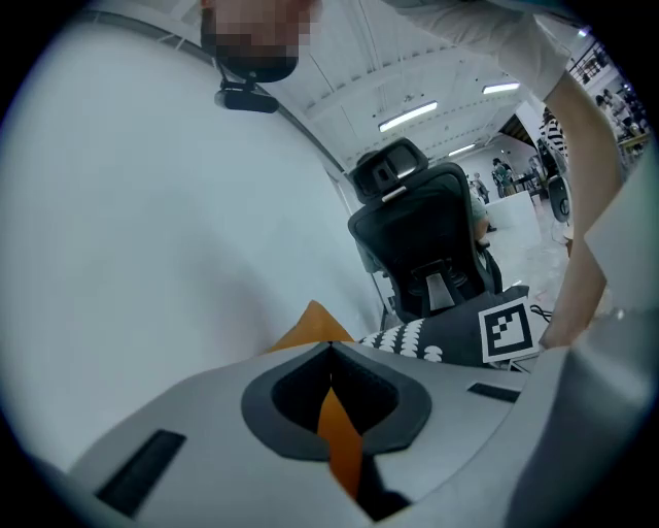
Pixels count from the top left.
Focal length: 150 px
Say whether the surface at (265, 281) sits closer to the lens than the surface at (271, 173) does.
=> yes
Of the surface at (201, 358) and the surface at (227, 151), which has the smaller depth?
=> the surface at (201, 358)
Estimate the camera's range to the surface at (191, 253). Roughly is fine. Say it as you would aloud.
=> thirty-two centimetres
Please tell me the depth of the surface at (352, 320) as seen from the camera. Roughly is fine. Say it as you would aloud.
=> ninety-six centimetres
